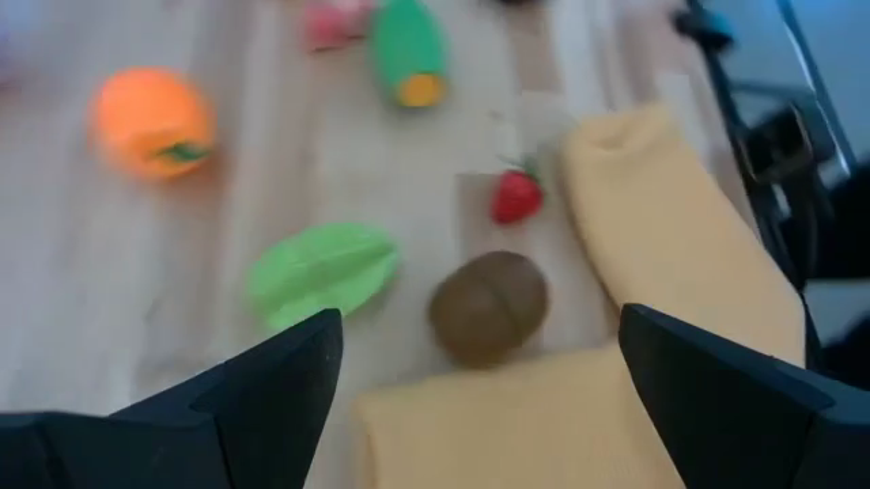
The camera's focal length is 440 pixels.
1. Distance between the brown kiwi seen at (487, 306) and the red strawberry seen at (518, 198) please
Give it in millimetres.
80 mm.
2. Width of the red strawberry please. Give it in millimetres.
30 mm.
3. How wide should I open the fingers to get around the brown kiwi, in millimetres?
64 mm.
